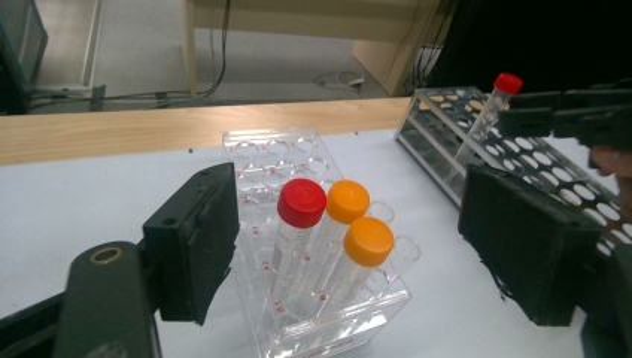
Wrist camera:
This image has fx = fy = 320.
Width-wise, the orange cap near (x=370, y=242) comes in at 0.8 inches.
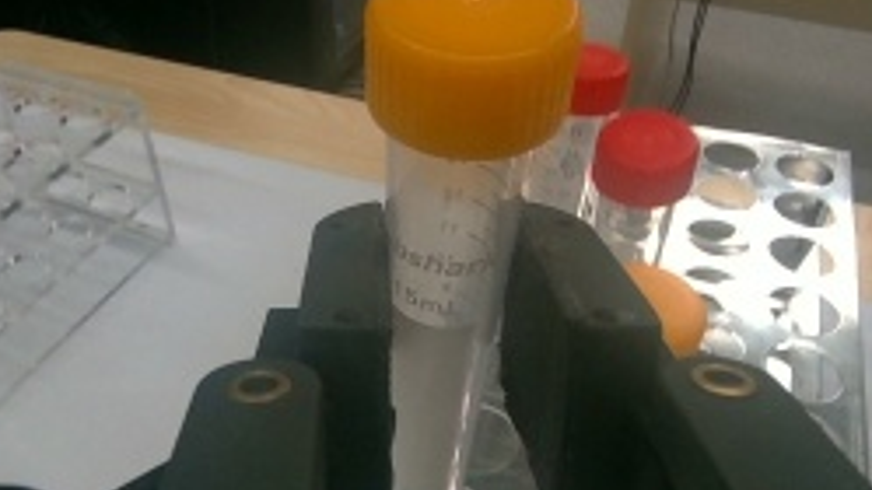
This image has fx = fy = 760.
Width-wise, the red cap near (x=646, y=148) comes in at 0.8 inches.
